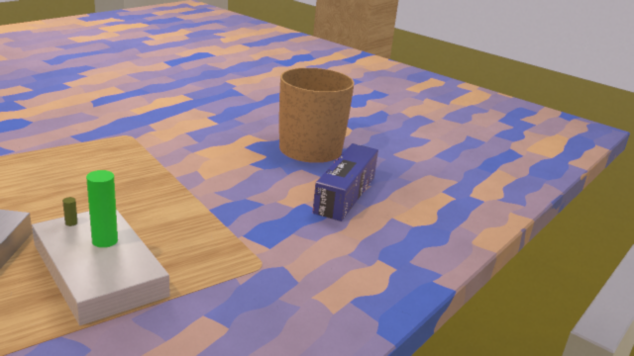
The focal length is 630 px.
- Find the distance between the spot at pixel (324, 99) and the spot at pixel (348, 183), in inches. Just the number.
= 5
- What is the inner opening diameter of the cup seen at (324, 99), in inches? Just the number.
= 3
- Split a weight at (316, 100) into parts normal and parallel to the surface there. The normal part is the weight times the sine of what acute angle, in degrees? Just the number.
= 1
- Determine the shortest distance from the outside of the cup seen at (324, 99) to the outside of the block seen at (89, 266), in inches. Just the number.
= 9
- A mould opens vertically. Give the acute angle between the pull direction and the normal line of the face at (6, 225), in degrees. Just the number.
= 0
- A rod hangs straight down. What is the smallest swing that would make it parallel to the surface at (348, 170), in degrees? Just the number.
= 90
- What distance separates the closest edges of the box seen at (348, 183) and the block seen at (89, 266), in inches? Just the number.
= 7
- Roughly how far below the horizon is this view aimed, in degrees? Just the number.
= 27
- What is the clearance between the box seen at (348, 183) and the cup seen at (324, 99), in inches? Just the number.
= 1
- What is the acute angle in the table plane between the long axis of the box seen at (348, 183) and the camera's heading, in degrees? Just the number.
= 19
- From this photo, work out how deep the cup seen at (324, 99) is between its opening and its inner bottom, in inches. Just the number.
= 3
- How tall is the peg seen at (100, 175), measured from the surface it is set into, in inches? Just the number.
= 2
